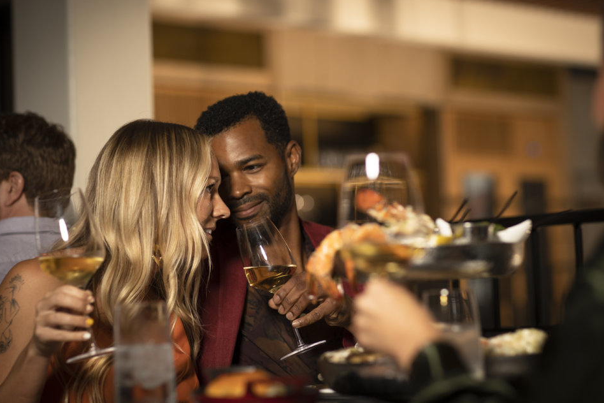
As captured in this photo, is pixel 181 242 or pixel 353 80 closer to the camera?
pixel 181 242

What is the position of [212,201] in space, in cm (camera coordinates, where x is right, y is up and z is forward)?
(-22, 0, 174)

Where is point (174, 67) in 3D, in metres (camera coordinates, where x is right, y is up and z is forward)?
(-0.95, 1.00, 5.38)

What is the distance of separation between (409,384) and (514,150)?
6.84 m

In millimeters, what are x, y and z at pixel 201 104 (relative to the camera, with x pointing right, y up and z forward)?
(-773, 743, 5544)

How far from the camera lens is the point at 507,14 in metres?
6.32

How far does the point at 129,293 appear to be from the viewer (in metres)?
1.54

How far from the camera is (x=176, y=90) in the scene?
5.44 meters

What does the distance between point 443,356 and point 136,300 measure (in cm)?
85

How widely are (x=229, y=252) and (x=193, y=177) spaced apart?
587 mm

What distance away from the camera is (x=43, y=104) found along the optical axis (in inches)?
112

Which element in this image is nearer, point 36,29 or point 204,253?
point 204,253

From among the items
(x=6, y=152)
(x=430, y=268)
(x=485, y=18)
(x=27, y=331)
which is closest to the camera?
(x=430, y=268)

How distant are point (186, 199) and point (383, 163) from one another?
727 mm

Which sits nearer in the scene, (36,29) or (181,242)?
(181,242)

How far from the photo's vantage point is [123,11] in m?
2.89

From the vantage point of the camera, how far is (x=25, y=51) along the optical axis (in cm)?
295

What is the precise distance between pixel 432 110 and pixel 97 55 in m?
4.59

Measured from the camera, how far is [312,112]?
622cm

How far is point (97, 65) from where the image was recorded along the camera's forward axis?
9.16 ft

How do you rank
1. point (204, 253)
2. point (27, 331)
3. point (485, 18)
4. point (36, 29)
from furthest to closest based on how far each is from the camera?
1. point (485, 18)
2. point (36, 29)
3. point (204, 253)
4. point (27, 331)

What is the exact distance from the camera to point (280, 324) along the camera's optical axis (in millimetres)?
2032

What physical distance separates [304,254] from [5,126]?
1.02 m
